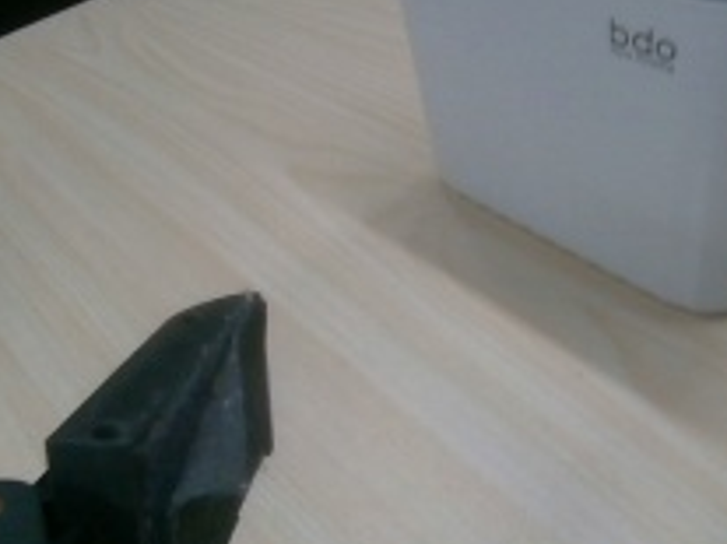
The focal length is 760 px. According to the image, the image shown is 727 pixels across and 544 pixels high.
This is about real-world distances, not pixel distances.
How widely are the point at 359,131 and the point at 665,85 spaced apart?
0.617ft

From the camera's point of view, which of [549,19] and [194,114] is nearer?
[549,19]

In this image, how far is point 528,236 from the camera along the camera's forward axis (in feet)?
0.933

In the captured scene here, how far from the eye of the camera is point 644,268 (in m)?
0.241

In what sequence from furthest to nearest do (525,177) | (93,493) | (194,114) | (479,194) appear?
(194,114), (479,194), (525,177), (93,493)

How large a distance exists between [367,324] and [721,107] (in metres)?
0.138

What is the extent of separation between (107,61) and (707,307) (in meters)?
0.371

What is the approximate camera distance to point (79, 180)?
14.84 inches

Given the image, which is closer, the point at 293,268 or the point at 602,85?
the point at 602,85

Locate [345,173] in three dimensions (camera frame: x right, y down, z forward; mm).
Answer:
(-6, -43, 338)

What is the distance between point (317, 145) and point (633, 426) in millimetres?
200

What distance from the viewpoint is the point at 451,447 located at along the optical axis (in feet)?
0.744

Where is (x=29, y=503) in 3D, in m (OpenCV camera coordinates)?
(-0.028, 0.020, 0.067)

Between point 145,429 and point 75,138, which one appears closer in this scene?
point 145,429

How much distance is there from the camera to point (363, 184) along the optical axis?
12.97 inches

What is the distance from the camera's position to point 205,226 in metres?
0.330

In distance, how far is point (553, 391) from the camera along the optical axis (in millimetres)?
233

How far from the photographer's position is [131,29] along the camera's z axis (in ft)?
1.614

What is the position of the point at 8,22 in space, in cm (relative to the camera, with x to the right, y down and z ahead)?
(-26.2, -18.6, 60.8)

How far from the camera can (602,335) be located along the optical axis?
245 mm

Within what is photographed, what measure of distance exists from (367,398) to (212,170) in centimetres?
15.8

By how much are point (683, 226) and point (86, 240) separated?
245mm

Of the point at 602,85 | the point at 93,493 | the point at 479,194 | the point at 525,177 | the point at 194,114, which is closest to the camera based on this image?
the point at 93,493
